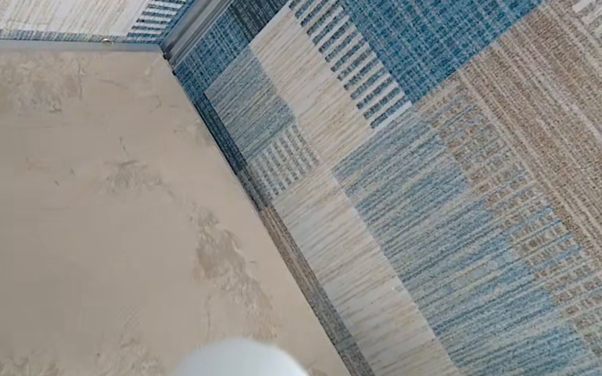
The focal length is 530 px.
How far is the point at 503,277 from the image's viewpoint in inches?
26.40

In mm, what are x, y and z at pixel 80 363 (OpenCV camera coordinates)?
(-191, 138, 442)

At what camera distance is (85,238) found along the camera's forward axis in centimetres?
50.4

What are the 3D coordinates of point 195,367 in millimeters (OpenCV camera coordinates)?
(-15, 23, 74)

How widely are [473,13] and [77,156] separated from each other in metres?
0.475

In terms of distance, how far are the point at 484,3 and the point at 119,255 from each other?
0.482 meters

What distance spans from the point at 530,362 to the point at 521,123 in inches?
10.36

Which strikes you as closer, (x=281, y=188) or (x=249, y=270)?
(x=249, y=270)

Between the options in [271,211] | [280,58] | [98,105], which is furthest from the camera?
[271,211]

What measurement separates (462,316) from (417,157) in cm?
19.4

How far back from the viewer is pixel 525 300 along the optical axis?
2.181 ft

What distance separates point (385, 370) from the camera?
771mm

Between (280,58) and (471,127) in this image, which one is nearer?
(471,127)

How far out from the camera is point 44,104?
546 mm

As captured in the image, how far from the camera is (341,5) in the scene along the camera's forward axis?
69.4cm

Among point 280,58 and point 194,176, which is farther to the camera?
point 280,58

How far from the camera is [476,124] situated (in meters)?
0.648

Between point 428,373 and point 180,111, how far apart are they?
0.468 m

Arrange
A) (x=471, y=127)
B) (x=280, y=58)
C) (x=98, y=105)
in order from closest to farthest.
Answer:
(x=98, y=105) → (x=471, y=127) → (x=280, y=58)

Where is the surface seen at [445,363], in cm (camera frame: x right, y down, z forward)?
(17.7, 20.6, 72.7)

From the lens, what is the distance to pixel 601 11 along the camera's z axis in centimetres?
56.9

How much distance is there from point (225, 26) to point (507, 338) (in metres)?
0.546

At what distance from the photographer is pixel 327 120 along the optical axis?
2.417 feet
